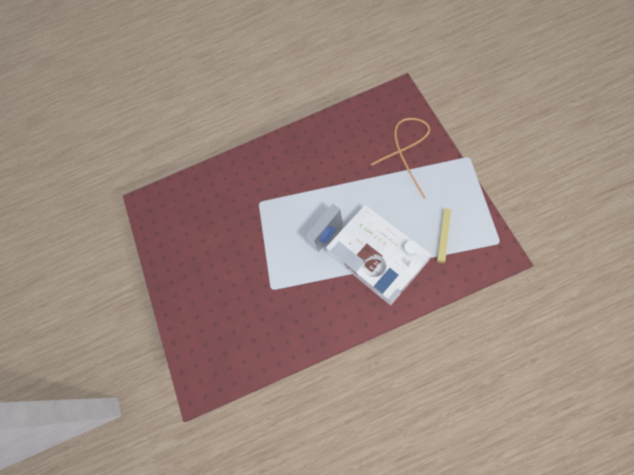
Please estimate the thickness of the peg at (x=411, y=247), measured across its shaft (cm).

3 centimetres

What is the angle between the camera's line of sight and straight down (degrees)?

21 deg

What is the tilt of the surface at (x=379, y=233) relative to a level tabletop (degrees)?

0 deg

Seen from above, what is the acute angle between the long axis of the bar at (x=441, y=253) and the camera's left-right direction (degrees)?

78 deg

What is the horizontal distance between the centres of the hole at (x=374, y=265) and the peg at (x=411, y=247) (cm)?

9 centimetres

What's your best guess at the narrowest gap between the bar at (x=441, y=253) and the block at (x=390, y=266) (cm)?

2 centimetres

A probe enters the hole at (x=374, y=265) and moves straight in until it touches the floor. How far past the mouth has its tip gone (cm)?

3 centimetres

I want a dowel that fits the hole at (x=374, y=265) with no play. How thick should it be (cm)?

5 centimetres

